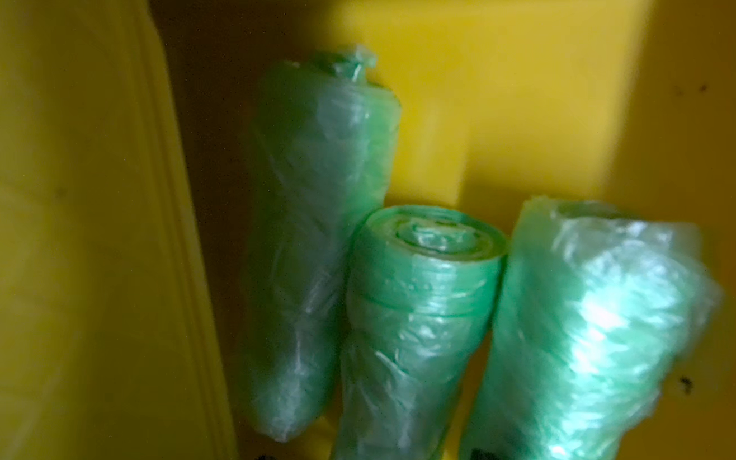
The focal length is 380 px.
Work out how much farther the point at [257, 445] lies from the camera than the point at [483, 20] does. Report lengths in inches. Leave out the unit.
=> 1.5
Estimate how far the point at [483, 20] lies from the point at [257, 445] in the physical scene. Report lengths in inches. Leave out the unit.
=> 6.0
i need the depth for the point at [645, 98]
Report lengths in inches. Leave out the unit.
=> 3.6
Is the point at [723, 189] nearer the camera than the point at [655, 368], or is it the reverse?
=> point at [655, 368]
Please report the distance between the lens and the point at [513, 100]. Report lengths in inches. Leave out the unit.
=> 4.0
Where along the depth axis is the point at [52, 69], counting from the camera? Report lengths in inches. Leave out the unit.
=> 1.9
Can you measure the point at [723, 189] to the point at [513, 100]? Report lengths in inches. Leave out the unit.
=> 2.1
